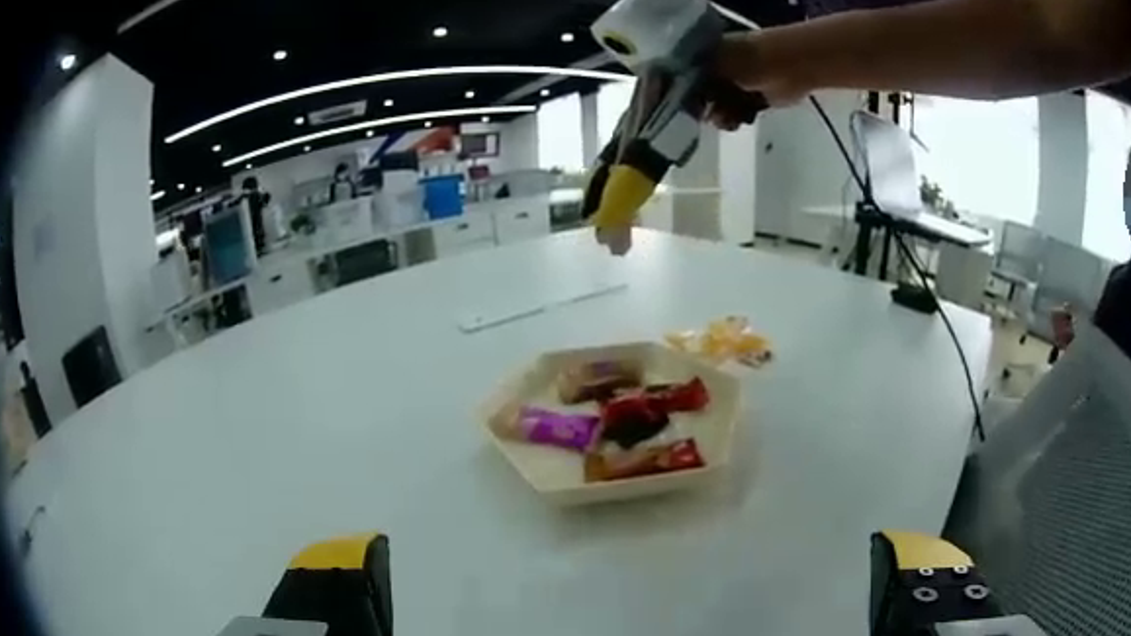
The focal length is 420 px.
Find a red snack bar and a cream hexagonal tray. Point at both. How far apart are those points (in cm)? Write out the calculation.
Red snack bar: pixel (679, 454), depth ≈ 28.7 cm
Cream hexagonal tray: pixel (548, 468), depth ≈ 29.6 cm
Gap in the image plane ≈ 9.6 cm
Depth gap = 29.6 - 28.7 = 0.9 cm
Distance = √(gap in the image plane² + depth gap²) = √(9.6² + 0.9²) = 9.6 cm
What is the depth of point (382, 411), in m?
0.375
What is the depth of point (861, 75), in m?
0.214
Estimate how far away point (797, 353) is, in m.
0.470
